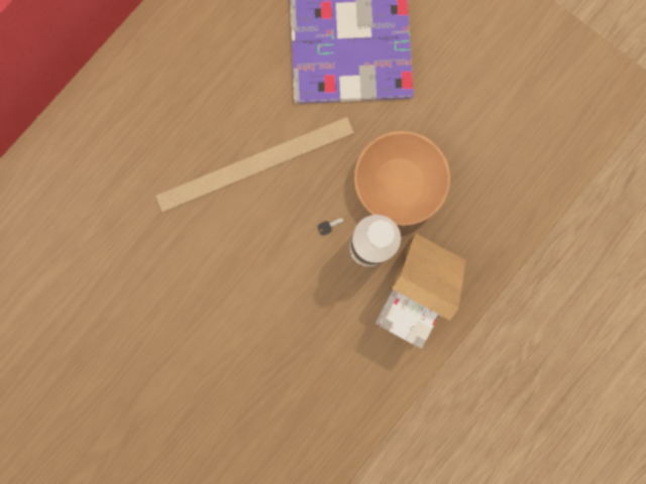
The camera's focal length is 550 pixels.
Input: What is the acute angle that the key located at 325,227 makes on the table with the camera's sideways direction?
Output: 26 deg
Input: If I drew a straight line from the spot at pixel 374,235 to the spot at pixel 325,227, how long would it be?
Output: 16.8 cm
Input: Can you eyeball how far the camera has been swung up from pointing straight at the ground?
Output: 5 deg
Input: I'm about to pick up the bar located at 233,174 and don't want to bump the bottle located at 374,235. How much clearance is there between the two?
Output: 12.9 cm
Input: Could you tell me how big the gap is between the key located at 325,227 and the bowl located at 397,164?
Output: 4.2 cm
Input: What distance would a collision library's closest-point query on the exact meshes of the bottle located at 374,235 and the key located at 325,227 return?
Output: 2.3 cm
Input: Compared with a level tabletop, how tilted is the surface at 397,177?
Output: 0 deg
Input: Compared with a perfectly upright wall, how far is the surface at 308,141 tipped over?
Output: 90 deg
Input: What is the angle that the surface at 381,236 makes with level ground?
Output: 0 deg
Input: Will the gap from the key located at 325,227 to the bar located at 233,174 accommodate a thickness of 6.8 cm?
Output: Yes
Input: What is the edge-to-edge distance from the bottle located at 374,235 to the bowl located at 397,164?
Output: 0.6 cm
